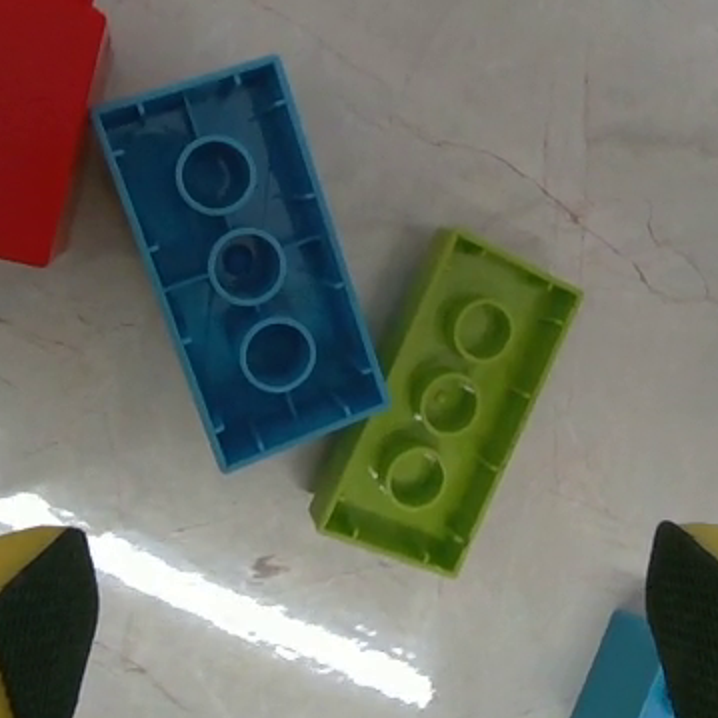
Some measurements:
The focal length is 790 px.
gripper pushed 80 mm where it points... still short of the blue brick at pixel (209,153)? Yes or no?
no
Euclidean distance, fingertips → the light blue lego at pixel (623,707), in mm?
approx 114 mm
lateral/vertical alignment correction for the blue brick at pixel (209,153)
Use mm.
Translate 26 mm left and 33 mm up.
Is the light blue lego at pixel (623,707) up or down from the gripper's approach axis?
It's down in the gripper's frame.
